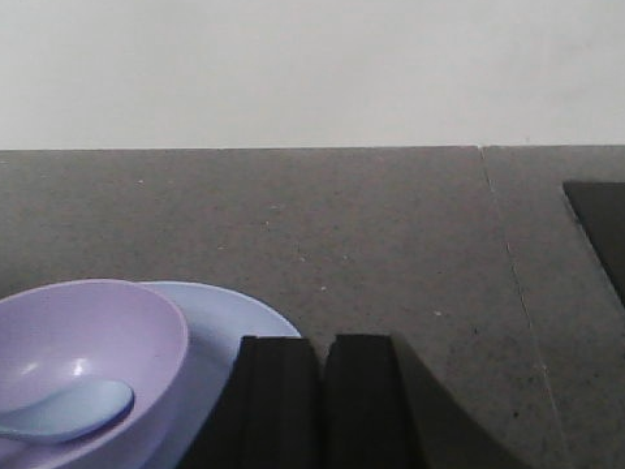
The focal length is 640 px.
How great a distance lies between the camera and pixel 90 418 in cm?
32.1

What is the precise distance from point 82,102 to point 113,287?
408 mm

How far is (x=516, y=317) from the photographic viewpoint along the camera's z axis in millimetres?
399

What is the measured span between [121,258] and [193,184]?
0.446ft

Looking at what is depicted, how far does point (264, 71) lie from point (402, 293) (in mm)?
317

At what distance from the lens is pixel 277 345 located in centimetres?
10.7

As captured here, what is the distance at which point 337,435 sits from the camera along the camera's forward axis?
0.087 metres

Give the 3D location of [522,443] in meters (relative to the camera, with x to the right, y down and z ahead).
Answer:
(0.100, 0.099, 0.311)

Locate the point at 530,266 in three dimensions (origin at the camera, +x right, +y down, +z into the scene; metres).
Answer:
(0.151, 0.022, 0.449)

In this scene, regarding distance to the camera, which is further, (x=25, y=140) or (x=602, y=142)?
(x=25, y=140)

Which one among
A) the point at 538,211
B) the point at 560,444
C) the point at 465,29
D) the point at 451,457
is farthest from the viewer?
the point at 465,29

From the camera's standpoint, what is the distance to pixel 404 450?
0.276ft

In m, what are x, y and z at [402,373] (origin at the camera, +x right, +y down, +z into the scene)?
(0.014, 0.021, 0.099)

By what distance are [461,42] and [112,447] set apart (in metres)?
0.491

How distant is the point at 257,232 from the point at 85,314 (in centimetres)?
19.1

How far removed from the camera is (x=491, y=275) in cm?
44.2

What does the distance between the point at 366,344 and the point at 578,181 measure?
0.509 meters

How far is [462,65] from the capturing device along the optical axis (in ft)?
2.021

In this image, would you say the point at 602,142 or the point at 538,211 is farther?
the point at 602,142

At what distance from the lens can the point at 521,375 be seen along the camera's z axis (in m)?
0.352

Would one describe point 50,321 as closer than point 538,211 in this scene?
Yes

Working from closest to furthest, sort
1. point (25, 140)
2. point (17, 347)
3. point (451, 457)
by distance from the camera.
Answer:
point (451, 457)
point (17, 347)
point (25, 140)

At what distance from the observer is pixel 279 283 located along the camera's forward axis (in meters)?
0.450
